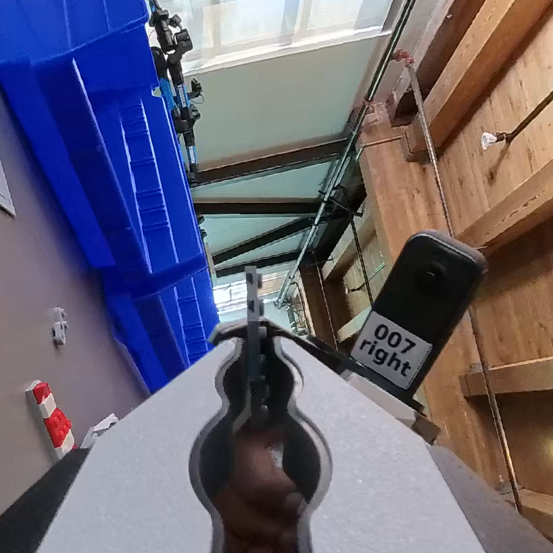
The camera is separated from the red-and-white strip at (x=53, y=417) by 26 cm.
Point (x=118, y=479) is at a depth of 8 cm.
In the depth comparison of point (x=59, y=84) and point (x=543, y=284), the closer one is point (x=59, y=84).
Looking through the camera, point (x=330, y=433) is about 9 cm away.
